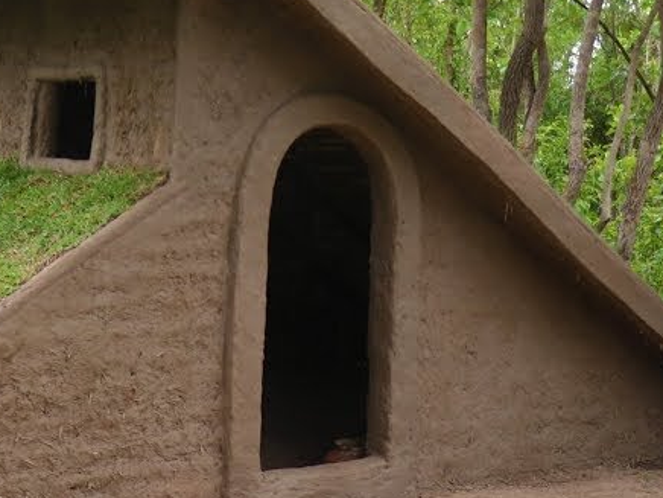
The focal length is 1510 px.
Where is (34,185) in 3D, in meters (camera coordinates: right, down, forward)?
(-1.55, -0.34, 7.98)

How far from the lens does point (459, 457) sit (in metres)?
8.42

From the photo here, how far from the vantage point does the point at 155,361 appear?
7.31 meters

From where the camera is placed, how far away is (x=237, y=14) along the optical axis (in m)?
7.48

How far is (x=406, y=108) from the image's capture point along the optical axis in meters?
7.93

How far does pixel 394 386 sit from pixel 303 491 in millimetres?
754

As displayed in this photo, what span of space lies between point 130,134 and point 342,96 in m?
1.13

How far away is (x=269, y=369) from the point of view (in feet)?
36.7

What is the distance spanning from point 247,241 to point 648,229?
33.3 feet

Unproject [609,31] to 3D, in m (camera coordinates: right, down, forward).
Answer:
(3.11, -2.43, 16.69)

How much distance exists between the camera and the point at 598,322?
29.3 feet

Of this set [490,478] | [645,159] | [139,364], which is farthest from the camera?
[645,159]

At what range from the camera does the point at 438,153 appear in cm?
819

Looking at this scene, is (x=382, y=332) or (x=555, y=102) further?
(x=555, y=102)

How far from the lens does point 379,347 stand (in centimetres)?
815

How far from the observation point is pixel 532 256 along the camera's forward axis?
8612 millimetres

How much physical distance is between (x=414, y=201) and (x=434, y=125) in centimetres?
45

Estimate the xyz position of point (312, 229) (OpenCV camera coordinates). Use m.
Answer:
(-0.14, -0.15, 11.38)

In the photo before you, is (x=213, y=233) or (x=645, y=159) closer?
(x=213, y=233)

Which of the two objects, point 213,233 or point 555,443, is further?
point 555,443

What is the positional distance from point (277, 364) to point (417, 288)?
325cm

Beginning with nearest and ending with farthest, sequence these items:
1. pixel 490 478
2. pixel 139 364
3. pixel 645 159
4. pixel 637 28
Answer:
pixel 139 364, pixel 490 478, pixel 645 159, pixel 637 28

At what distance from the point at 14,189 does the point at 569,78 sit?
14.1 metres
